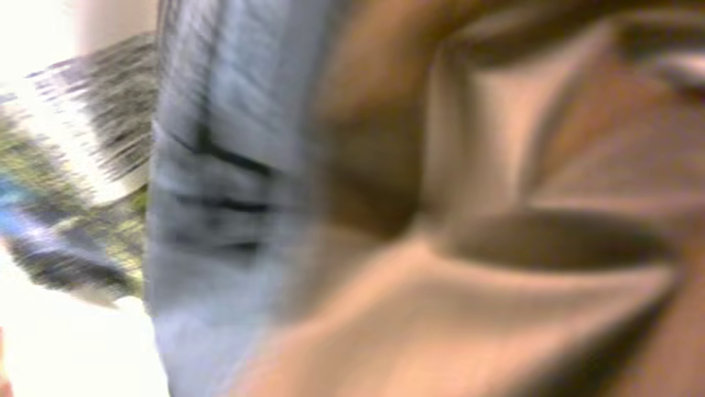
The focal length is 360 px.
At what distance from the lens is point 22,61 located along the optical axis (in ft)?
0.386

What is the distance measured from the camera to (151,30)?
0.109 m

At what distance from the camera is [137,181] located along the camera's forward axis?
12.6cm
